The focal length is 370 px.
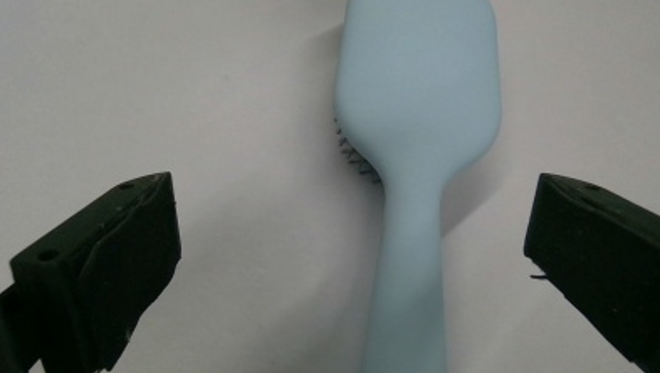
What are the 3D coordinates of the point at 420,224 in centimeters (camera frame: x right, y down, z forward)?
(3.2, 1.3, 12.9)

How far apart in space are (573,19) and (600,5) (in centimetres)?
2.8

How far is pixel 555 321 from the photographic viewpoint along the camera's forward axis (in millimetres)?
145

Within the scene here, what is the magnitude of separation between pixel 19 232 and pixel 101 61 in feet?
0.327

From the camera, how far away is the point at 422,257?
12.4 centimetres

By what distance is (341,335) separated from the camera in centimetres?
13.8

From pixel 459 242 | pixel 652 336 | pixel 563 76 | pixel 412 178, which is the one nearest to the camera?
pixel 652 336

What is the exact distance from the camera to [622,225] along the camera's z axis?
0.069 m

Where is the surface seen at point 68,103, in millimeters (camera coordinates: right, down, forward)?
(-132, -42, 182)

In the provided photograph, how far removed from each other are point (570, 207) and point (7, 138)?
0.743 feet

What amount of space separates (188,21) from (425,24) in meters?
0.140

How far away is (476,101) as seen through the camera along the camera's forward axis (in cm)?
14.9

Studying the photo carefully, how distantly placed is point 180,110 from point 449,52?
132 millimetres

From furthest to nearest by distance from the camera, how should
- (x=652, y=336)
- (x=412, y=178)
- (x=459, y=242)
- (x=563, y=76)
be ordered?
(x=563, y=76), (x=459, y=242), (x=412, y=178), (x=652, y=336)

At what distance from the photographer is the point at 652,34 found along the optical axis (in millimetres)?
234

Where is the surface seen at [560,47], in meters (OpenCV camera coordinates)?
(0.141, -0.085, 0.223)

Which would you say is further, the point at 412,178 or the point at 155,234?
the point at 412,178

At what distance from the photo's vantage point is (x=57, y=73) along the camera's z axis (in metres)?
0.191

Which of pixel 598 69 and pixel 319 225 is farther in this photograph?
pixel 598 69

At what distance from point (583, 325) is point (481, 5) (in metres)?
0.147

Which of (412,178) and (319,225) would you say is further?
(319,225)

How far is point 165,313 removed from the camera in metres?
0.138

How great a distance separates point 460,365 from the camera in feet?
0.444
